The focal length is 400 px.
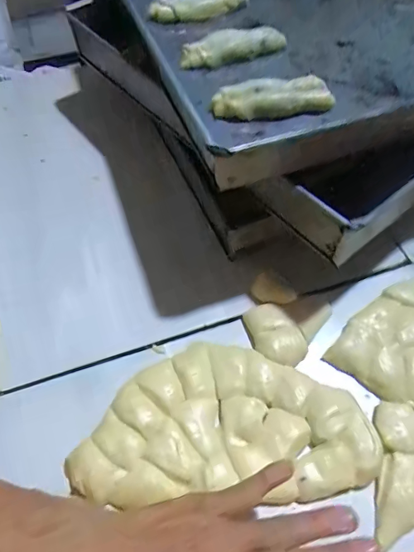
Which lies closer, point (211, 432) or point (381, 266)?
point (211, 432)

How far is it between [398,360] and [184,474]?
20.9 centimetres

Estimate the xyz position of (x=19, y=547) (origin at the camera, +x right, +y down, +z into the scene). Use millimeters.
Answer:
(-101, 147, 217)

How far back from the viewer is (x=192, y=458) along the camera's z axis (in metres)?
0.320

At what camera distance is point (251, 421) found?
34.0 cm

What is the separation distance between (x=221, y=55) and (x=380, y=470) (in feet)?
1.361

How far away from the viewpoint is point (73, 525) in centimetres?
22.8

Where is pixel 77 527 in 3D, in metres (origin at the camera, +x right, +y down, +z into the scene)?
(-0.073, 0.142, 0.228)

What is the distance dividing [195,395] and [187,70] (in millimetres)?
330

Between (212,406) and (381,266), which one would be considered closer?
(212,406)

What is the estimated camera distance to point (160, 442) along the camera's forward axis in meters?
0.324

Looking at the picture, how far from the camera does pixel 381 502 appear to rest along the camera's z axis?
30.7cm

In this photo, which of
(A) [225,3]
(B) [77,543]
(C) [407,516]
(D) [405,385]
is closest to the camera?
(B) [77,543]

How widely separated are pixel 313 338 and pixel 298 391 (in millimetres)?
60

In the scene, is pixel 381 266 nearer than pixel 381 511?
No

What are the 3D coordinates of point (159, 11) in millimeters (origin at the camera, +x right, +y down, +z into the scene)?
(-54, -298, 455)

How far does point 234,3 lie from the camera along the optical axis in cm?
48.2

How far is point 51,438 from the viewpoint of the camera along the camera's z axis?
374 mm

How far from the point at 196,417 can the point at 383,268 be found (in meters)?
0.252

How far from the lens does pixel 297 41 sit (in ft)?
1.954

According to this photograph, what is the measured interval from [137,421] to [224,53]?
37.1 cm

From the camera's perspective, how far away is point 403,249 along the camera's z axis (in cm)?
44.3

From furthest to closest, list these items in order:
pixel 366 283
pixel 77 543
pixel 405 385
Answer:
pixel 366 283 > pixel 405 385 > pixel 77 543
